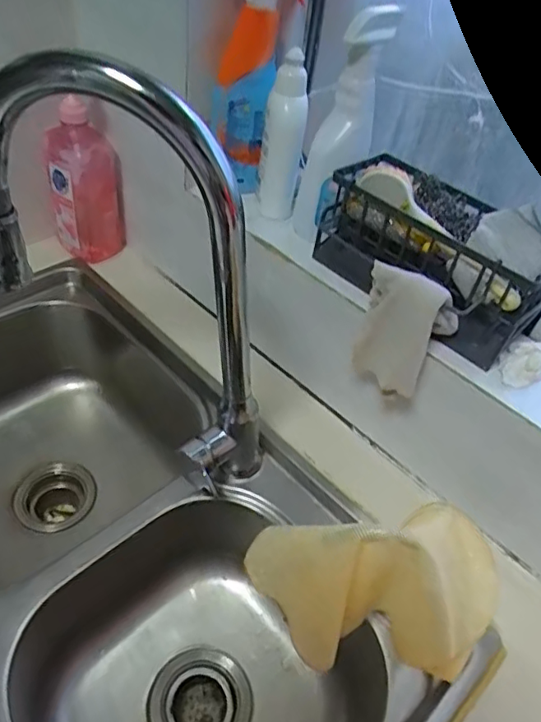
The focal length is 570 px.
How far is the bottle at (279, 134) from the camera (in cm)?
66.2
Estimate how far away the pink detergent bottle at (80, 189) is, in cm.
82.4
